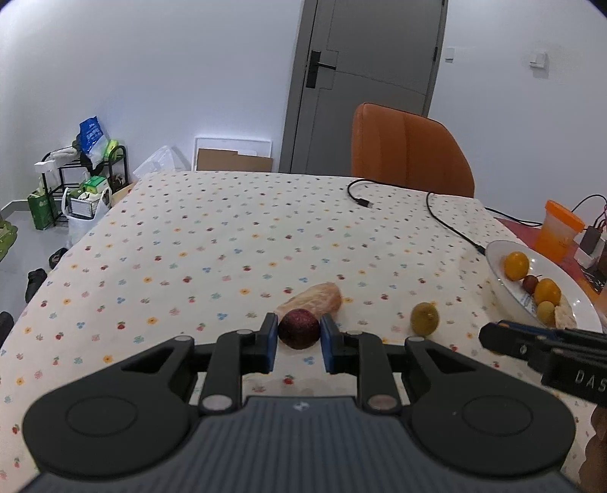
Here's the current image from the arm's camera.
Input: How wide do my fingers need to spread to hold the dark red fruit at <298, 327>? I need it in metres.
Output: 0.021 metres
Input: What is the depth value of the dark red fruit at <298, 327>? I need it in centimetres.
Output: 13.6 centimetres
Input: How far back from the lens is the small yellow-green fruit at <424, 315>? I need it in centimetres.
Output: 20.9 centimetres
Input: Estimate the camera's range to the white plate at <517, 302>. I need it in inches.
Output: 8.1 inches
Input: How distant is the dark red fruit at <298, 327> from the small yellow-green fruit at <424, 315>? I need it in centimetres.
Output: 12.5 centimetres
